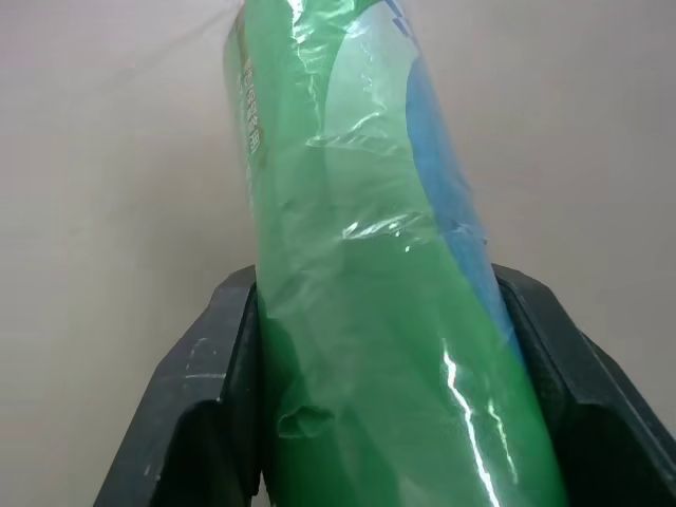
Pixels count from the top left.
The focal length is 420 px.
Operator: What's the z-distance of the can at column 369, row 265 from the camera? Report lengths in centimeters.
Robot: 6.5 cm
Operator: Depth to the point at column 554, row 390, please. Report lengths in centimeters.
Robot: 6.0 cm
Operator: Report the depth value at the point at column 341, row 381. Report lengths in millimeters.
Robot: 61 mm
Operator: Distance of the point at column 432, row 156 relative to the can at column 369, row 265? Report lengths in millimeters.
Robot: 24 mm
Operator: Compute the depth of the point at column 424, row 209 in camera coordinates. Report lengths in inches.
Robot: 2.7 in
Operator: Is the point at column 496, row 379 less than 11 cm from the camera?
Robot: Yes
